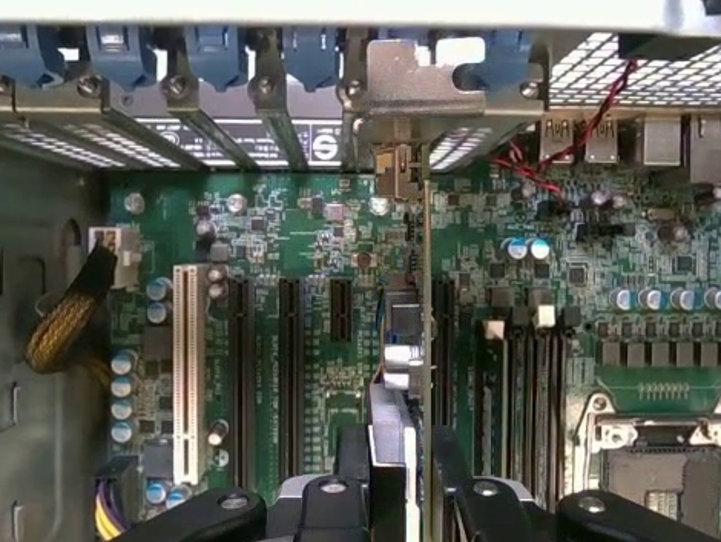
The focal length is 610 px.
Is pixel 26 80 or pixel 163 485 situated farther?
pixel 163 485

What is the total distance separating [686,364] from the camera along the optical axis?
24.9 centimetres

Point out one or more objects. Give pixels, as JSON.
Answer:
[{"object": "gpu", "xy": [396, 347]}]

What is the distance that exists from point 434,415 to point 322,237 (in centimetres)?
8.7

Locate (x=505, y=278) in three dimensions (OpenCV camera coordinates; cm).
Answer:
(6.0, 0.3, 25.2)

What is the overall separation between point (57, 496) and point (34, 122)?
0.466ft

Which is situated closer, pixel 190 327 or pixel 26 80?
pixel 26 80

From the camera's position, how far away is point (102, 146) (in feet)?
0.608

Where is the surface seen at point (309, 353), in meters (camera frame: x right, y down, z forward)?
(-0.021, 0.034, 0.250)

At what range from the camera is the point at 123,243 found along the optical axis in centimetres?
22.8

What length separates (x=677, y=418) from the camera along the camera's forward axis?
9.94 inches

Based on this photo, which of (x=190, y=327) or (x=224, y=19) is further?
(x=190, y=327)

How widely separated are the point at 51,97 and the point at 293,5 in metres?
0.073

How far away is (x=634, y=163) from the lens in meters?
0.232

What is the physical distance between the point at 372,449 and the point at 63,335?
0.348ft

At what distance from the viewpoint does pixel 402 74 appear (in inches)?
5.17

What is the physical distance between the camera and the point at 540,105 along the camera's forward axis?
140mm

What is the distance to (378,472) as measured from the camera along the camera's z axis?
0.124m
